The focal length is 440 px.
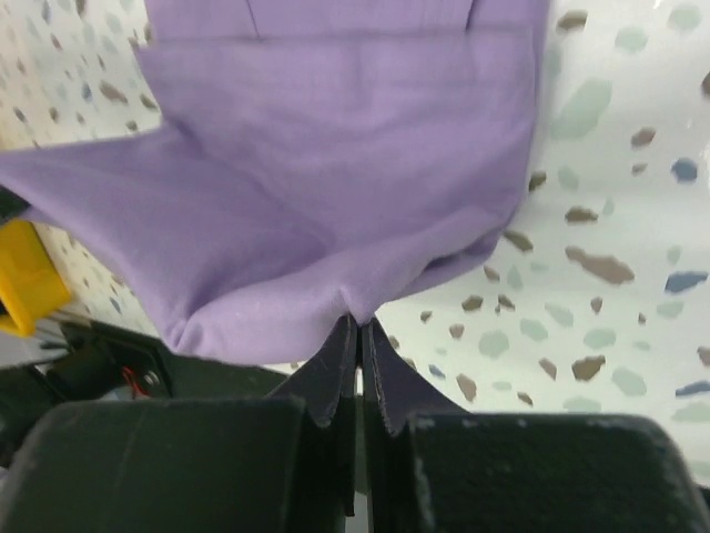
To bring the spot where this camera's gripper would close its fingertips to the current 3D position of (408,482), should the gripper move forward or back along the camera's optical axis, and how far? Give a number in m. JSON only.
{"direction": "back", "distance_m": 0.114}

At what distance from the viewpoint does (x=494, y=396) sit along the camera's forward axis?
0.884ft

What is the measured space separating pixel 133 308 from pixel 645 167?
18.11 inches

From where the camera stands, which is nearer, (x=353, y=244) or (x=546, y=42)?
(x=546, y=42)

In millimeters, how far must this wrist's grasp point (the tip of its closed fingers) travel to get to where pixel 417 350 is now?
143

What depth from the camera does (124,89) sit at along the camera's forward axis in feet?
1.027

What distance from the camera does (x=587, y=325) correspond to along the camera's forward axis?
219 mm

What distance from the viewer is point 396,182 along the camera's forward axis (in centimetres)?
22.6

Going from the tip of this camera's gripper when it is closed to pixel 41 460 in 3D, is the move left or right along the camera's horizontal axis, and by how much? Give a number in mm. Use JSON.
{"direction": "left", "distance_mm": 22}

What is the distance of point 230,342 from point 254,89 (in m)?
0.147

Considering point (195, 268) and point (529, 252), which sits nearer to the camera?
point (195, 268)

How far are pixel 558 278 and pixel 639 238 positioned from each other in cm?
4.0

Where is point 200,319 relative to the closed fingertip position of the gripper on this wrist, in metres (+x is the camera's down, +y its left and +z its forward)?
(0.000, 0.063, 0.023)

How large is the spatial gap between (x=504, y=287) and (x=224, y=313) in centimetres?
14.4

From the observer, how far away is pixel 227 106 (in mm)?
257

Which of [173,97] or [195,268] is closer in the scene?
[195,268]

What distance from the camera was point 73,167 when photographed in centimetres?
19.7

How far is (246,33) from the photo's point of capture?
238 millimetres

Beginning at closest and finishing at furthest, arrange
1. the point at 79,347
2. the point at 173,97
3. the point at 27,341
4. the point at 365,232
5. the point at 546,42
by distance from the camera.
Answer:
the point at 546,42, the point at 365,232, the point at 173,97, the point at 79,347, the point at 27,341

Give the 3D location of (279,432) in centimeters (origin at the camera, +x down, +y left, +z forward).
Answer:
(1.2, 0.6, 3.3)

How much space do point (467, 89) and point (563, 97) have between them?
0.040 m

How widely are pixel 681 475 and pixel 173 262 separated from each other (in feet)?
0.601

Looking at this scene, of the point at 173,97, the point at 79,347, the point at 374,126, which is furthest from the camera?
the point at 79,347

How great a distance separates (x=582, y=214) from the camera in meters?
0.197

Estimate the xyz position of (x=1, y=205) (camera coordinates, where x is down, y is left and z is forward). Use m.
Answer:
(-0.029, 0.156, 0.186)

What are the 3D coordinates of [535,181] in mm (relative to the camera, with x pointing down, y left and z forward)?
(-42, -79, 201)

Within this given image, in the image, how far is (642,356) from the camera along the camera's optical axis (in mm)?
212
